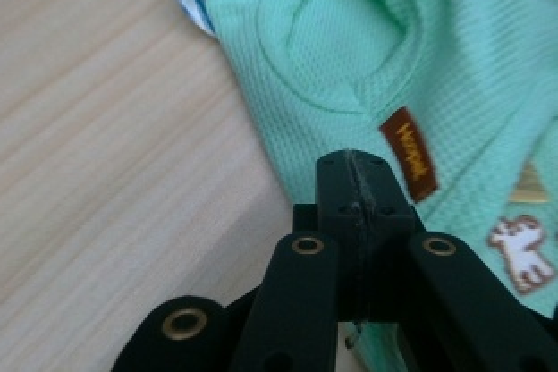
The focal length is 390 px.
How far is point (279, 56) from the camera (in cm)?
14.3
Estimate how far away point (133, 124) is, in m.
0.140
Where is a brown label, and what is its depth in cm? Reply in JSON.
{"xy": [410, 154], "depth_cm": 11.5}
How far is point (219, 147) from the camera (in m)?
0.137
